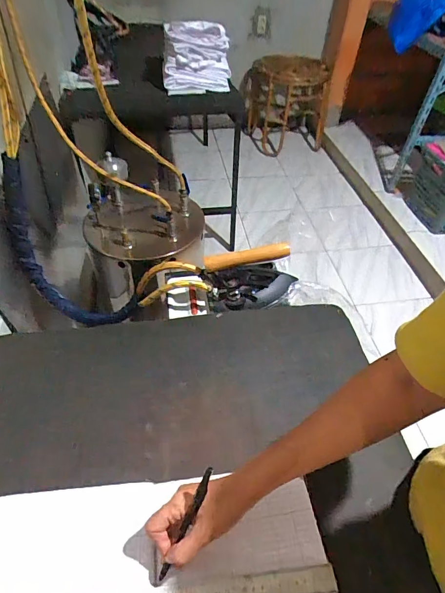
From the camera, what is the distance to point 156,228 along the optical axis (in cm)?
116.3

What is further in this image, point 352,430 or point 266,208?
point 266,208

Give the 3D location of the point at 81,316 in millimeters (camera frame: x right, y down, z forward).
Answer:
(-335, 47, 891)

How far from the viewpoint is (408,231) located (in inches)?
77.05

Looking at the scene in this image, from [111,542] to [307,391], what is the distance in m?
0.341

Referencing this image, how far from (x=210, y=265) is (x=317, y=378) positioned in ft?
0.959

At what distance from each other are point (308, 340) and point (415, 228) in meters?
1.586

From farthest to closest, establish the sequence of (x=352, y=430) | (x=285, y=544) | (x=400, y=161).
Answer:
1. (x=400, y=161)
2. (x=285, y=544)
3. (x=352, y=430)

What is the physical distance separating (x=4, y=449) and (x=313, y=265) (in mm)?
1607

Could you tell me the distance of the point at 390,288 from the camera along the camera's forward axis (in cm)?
181.1

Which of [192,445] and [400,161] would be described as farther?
[400,161]

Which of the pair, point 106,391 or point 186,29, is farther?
point 186,29

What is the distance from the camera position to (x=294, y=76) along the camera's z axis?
229.6cm

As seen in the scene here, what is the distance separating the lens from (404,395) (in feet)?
1.277

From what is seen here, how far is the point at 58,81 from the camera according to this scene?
5.132 ft

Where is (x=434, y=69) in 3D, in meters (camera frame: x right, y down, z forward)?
(1.132, -1.218, 2.007)

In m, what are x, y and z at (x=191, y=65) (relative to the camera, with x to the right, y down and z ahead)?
(-0.123, -0.916, 1.484)

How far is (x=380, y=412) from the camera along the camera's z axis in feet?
1.296

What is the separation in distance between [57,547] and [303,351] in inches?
17.51

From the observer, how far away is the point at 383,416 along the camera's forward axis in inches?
15.62

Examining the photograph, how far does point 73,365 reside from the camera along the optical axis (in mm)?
618

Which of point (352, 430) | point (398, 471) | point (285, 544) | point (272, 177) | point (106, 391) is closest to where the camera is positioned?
point (352, 430)

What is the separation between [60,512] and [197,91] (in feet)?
5.084
